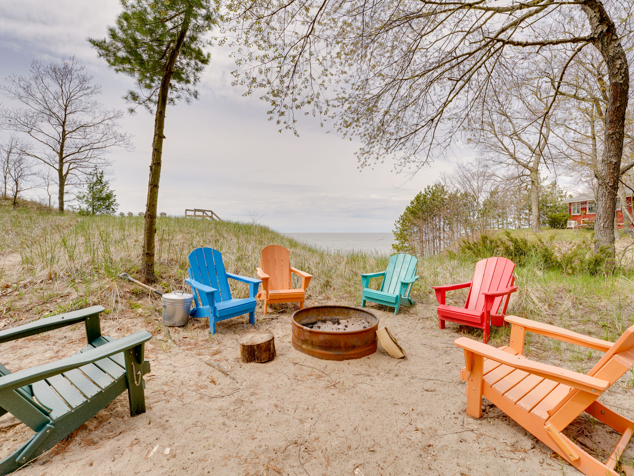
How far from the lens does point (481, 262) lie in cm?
368

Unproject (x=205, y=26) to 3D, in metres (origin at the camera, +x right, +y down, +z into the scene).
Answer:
(-1.69, -3.21, 4.43)

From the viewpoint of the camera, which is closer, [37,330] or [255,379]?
[37,330]

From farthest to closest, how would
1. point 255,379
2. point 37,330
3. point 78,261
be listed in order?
1. point 78,261
2. point 255,379
3. point 37,330

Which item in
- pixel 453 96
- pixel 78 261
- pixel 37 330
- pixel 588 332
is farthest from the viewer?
pixel 453 96

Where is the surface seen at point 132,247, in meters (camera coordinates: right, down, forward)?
(-3.28, 0.17, 5.23)

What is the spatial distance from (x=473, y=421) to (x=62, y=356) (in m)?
3.53

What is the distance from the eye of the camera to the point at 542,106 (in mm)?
10362

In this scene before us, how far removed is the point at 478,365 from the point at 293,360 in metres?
1.60

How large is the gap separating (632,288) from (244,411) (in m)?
5.22

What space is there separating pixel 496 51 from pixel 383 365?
18.5 feet

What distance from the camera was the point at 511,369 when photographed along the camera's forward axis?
203cm

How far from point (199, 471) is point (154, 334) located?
2.22 meters

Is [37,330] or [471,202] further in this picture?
[471,202]

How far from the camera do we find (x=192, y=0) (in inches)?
155

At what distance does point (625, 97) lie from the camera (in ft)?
15.6

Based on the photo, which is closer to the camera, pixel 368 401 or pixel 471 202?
pixel 368 401

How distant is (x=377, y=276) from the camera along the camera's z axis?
4.36 m

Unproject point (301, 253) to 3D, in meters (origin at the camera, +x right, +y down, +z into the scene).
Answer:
(-0.39, 0.40, 7.37)

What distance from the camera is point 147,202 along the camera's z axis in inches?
166

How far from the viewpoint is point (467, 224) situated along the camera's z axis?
1032cm

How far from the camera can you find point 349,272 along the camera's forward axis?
6.08 metres

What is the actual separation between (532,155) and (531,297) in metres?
2.75
